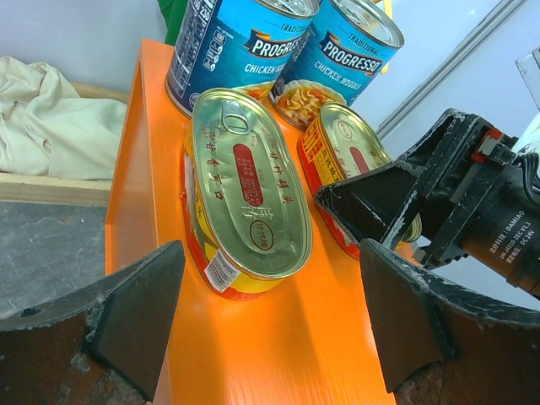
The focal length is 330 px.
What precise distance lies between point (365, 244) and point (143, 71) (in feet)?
0.77

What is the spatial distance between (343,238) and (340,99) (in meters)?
0.13

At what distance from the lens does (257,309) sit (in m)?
0.20

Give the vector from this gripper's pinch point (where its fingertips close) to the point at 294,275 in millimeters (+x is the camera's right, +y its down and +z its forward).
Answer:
(16, 33, 83)

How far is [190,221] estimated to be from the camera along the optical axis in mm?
199

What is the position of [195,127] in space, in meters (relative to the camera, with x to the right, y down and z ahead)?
(-0.050, -0.046, 0.206)

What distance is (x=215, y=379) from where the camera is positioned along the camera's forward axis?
0.561 feet

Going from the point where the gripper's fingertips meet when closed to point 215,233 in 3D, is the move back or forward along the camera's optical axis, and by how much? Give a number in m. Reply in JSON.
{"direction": "forward", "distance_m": 0.022}

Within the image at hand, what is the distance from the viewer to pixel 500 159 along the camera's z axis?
18.0cm

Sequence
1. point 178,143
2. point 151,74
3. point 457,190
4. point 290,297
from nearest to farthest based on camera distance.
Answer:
point 457,190 < point 290,297 < point 178,143 < point 151,74

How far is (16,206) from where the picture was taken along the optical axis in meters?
0.49

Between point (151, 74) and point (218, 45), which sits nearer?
point (218, 45)

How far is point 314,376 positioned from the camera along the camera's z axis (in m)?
0.20

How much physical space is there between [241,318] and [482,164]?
0.17m

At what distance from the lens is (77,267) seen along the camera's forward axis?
1.594 ft

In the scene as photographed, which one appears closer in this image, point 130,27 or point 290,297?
point 290,297

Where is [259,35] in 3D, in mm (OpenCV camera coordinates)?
(-10, -106, 207)

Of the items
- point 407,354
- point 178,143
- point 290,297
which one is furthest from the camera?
point 178,143

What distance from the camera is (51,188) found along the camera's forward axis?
1.612ft

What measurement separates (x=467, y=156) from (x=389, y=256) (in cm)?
10.9

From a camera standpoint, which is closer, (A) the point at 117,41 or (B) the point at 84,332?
(B) the point at 84,332

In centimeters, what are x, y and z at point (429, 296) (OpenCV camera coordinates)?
(3.9, 2.4, 8.3)

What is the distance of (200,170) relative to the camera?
7.45 inches

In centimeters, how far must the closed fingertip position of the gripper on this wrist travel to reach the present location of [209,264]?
5.3

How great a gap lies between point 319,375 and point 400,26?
79.3 cm

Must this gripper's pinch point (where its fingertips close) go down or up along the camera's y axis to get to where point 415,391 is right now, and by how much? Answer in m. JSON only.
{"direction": "down", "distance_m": 0.033}

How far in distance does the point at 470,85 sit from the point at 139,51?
85.8 cm
